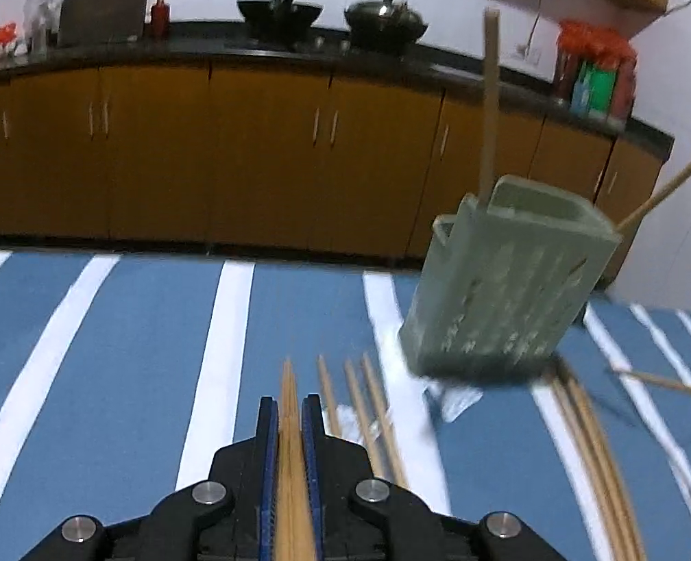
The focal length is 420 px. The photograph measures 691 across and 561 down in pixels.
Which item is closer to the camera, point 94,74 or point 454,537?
point 454,537

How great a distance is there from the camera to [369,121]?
52.39 inches

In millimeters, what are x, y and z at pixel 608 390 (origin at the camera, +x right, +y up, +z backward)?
(256, -100, -339)

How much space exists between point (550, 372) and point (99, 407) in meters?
0.36

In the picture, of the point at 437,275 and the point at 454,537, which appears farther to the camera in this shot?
the point at 437,275

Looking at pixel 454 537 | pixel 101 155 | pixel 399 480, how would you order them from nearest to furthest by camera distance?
1. pixel 454 537
2. pixel 399 480
3. pixel 101 155

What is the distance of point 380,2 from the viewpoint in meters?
1.30

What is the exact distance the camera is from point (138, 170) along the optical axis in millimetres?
1301

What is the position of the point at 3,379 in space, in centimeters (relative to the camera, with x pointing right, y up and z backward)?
(-23.8, -6.8, -22.0)

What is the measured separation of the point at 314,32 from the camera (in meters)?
1.58

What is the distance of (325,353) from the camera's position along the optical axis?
1.038 feet

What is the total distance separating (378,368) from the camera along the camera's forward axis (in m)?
0.32

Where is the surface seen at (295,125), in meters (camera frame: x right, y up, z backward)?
(-0.151, 0.506, -1.303)

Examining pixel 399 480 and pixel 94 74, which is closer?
pixel 399 480

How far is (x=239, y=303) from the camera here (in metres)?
0.34

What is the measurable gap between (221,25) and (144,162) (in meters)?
0.75

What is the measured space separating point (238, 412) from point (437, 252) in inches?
6.70

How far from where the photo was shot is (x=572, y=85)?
5.570 ft

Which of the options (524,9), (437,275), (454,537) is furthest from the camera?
(524,9)

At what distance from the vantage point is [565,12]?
162.0cm

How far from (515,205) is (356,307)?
0.16 meters

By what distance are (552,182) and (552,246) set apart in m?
1.50

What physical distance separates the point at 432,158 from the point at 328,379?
1.28m
